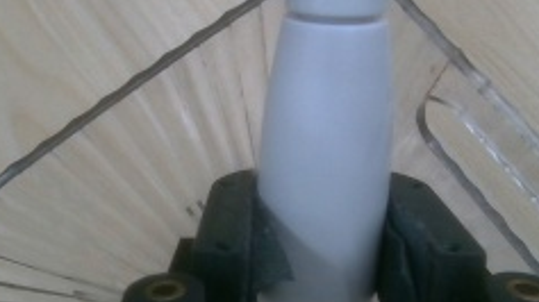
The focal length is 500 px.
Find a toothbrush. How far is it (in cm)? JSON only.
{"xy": [326, 144], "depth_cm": 8.1}
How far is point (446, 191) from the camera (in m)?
0.19
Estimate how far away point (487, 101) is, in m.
0.20
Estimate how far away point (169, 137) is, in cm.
19.8
